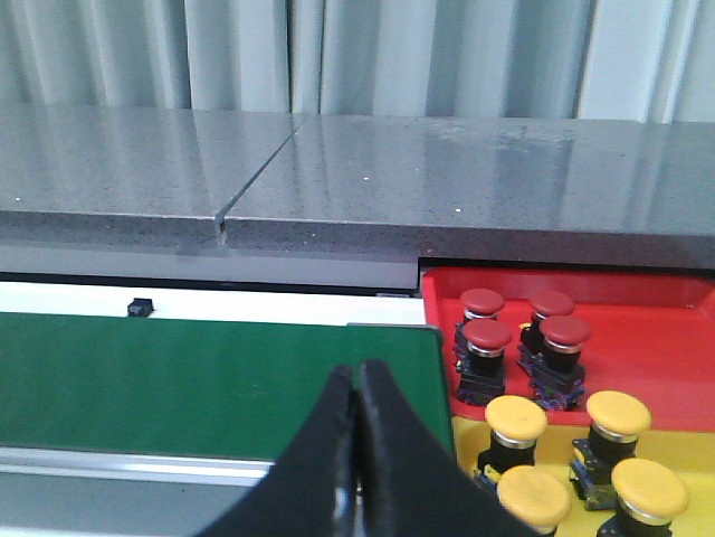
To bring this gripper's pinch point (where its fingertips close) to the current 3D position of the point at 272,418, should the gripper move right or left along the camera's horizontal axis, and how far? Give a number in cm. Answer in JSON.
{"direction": "left", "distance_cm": 5.6}

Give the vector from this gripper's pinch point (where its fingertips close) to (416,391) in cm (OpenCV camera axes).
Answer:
(4.0, 6.2, 26.7)

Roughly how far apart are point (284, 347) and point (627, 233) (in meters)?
0.381

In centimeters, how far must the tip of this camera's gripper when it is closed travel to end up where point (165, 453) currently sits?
25.7

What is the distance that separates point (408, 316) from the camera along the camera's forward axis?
605 millimetres

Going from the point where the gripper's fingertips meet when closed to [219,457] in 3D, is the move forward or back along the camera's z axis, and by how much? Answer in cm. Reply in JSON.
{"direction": "forward", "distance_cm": 21.2}

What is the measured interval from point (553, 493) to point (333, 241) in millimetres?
366

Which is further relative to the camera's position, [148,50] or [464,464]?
[148,50]

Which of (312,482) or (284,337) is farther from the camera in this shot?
(284,337)

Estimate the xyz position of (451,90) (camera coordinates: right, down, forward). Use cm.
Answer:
(21.0, -35.5, 118.6)

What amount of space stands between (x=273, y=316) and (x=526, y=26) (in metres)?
0.838

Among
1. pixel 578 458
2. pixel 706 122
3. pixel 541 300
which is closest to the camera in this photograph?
pixel 578 458

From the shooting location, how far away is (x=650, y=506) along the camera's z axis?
11.47 inches

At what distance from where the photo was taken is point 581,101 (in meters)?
1.140

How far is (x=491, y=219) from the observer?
0.606 m

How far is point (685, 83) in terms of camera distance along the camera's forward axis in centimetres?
109.2

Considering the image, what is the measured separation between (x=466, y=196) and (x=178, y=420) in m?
0.447

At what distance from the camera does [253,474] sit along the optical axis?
0.328m

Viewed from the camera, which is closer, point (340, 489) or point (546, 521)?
point (340, 489)

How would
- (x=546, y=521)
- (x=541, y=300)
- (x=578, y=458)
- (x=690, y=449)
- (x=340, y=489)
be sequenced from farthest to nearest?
(x=541, y=300) > (x=690, y=449) > (x=578, y=458) > (x=546, y=521) > (x=340, y=489)

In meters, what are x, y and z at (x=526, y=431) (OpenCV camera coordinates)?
(0.106, 0.108, 0.341)

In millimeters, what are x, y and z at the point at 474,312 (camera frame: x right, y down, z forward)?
(104, 49, 477)

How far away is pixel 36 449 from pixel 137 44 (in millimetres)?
1053

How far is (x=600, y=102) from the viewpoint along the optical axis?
3.696ft

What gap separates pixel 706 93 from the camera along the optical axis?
1.097 metres

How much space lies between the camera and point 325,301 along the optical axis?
63.4 cm

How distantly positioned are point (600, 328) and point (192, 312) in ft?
1.432
